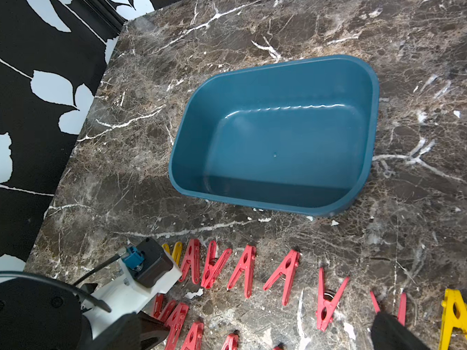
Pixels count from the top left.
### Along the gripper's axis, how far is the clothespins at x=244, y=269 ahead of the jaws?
approximately 15.3 cm

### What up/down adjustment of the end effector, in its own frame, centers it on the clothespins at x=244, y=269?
12.2 cm down

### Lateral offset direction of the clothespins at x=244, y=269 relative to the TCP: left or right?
left

